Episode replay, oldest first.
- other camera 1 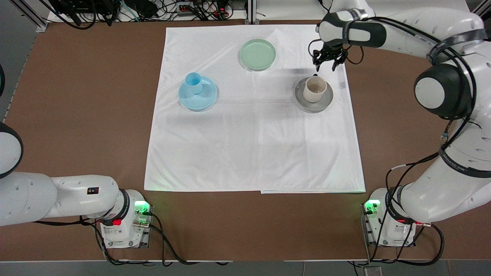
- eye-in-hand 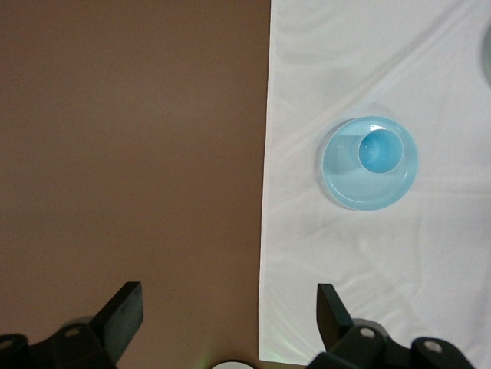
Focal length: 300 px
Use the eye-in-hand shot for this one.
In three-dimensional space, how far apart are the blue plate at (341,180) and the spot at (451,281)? ~32.6 cm.
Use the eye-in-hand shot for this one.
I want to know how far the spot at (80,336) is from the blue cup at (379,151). ~58.3 cm.
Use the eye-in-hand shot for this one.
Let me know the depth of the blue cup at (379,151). ~57.9 cm.
